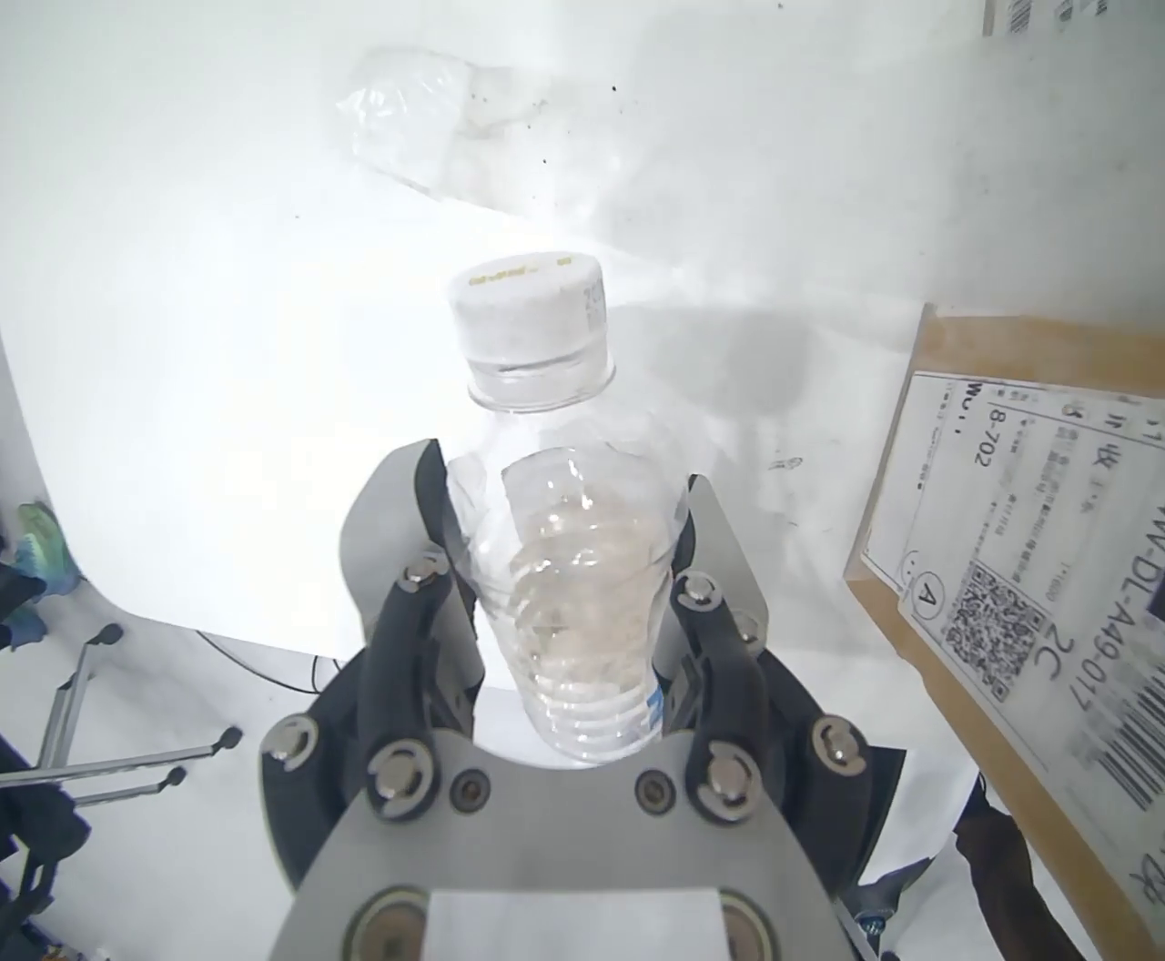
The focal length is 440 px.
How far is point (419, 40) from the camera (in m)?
0.144
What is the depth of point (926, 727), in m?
0.212
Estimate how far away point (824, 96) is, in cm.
13.2
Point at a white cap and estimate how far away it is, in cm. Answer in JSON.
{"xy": [533, 303], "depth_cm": 7.9}
